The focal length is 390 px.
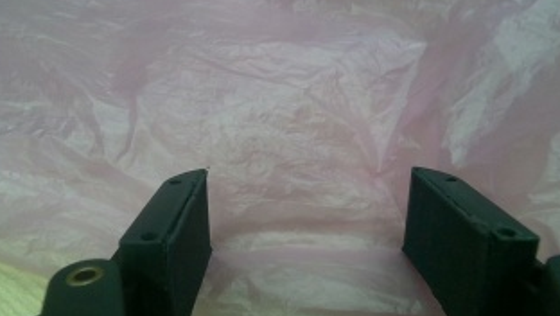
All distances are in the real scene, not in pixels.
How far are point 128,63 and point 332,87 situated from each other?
0.07 metres

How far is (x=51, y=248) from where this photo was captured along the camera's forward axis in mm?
89

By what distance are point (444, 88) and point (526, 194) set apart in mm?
46

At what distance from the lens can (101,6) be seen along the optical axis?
0.17 m

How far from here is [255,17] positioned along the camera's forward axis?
0.17 meters

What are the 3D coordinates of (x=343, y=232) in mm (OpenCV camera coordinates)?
(16, 19, 99)

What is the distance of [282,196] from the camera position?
0.10 meters

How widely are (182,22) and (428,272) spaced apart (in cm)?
13.3

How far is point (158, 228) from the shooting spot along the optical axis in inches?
2.70

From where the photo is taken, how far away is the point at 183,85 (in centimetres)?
13.4

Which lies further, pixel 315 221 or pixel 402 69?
pixel 402 69

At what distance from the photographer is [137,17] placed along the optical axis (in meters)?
0.16

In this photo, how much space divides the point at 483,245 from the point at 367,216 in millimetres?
35

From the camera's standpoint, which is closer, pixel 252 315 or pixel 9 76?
pixel 252 315

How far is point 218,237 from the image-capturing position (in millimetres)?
97

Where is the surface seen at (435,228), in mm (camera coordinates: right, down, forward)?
(33, 15, 84)

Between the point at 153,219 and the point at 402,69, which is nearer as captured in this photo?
the point at 153,219

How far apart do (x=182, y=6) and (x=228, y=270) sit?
12.3cm

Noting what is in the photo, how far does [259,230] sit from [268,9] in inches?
4.23

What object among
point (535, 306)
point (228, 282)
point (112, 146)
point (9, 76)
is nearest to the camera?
point (535, 306)

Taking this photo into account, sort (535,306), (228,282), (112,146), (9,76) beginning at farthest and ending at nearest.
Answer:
1. (9,76)
2. (112,146)
3. (228,282)
4. (535,306)

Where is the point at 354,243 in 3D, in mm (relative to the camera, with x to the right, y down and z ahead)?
(19, 21, 97)

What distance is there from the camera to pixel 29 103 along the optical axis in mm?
123
